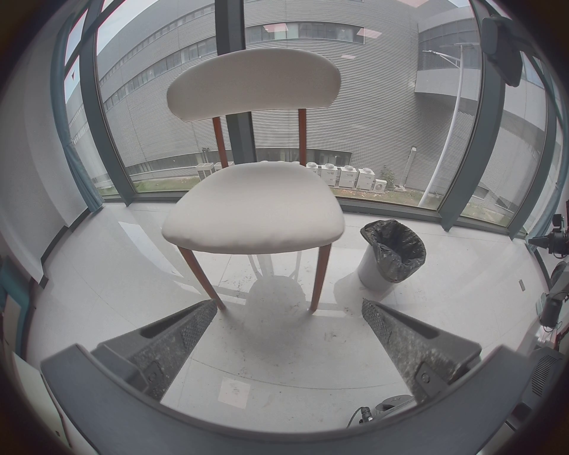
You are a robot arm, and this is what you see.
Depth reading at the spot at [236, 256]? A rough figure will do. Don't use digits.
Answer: Seven hundred fifty-nine millimetres.
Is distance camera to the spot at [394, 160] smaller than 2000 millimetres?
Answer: Yes.
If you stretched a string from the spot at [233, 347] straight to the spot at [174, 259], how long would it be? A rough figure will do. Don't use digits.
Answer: Five hundred sixty-seven millimetres.
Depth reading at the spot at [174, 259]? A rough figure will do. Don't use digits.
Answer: Seven hundred thirty-nine millimetres.
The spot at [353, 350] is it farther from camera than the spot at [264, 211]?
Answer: Yes.
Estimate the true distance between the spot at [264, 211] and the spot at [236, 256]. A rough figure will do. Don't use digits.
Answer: Five hundred thirty-one millimetres.
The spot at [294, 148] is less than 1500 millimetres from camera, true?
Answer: Yes.
